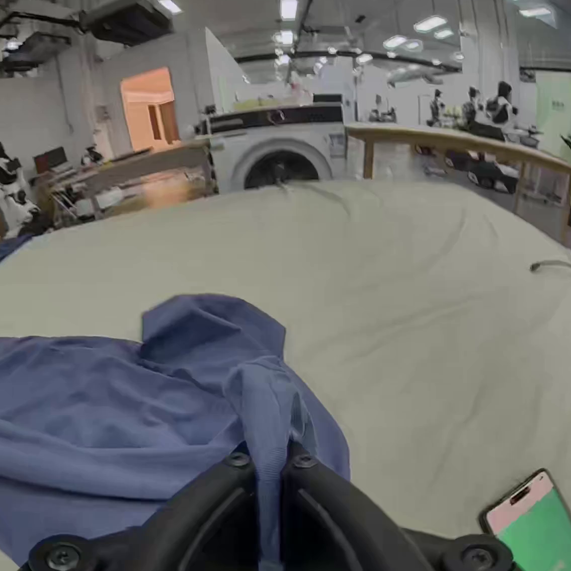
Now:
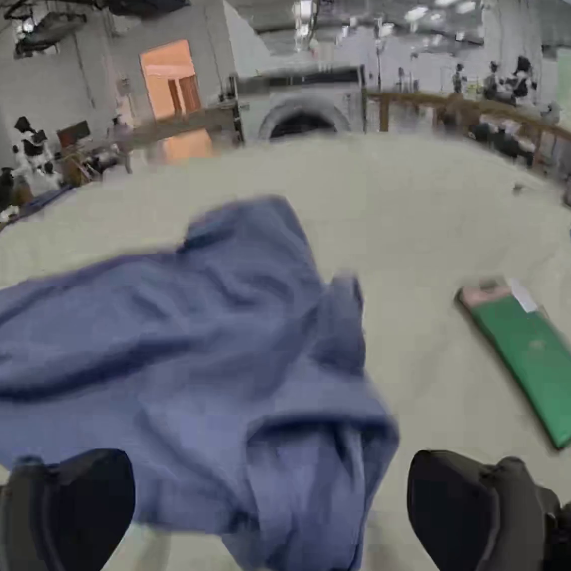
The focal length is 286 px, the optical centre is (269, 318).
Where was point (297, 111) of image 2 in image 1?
[275, 150]
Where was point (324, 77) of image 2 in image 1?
[303, 113]
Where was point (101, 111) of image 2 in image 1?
[78, 137]
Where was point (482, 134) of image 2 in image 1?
[460, 160]
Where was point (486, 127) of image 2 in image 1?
[465, 154]
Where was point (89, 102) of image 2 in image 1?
[67, 128]
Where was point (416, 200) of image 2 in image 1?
[429, 315]
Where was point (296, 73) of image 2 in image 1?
[274, 108]
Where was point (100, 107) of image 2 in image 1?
[77, 133]
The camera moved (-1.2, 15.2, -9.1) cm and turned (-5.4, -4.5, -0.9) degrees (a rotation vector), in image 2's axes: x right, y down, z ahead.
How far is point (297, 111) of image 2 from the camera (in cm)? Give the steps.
Same point in image 1: (275, 150)
Lens distortion: too large to triangulate
Depth by eye ≈ 111.1 cm
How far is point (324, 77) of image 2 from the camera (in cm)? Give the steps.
Same point in image 1: (303, 113)
Lens distortion: too large to triangulate
Depth by eye ≈ 97.3 cm
